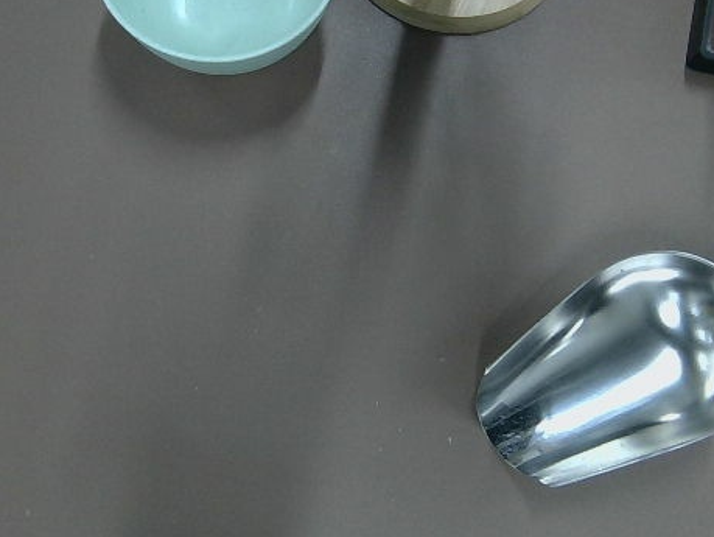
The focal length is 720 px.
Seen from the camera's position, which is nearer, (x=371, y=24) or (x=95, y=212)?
(x=95, y=212)

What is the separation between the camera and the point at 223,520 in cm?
38.2

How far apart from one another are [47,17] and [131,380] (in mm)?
226

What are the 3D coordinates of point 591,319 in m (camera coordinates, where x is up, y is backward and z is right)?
(-0.027, -0.382, 0.124)

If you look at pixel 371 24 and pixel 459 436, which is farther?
pixel 371 24

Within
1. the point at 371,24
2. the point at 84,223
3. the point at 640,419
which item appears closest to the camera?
the point at 640,419

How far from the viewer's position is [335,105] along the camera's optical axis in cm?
42.8

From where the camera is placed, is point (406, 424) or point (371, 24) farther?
point (371, 24)

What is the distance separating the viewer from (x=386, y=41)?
0.437 m

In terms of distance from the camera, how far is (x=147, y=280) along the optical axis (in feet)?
1.321

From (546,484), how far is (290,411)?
0.143 metres

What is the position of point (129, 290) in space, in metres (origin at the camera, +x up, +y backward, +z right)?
(-0.012, -0.401, -0.127)

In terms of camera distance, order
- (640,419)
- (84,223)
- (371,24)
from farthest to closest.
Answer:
(371,24) → (84,223) → (640,419)

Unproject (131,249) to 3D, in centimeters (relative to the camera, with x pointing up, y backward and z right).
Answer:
(1.1, -40.5, -12.8)

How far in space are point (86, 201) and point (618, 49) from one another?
1.096 ft

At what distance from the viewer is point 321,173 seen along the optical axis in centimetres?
41.9

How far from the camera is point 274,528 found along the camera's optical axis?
382 mm

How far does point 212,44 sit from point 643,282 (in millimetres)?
278

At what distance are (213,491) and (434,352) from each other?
139 millimetres

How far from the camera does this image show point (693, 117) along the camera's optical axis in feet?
1.434

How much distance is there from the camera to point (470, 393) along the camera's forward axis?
0.400 m

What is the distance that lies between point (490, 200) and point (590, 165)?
0.065 metres

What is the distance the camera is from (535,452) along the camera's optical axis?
0.381 meters
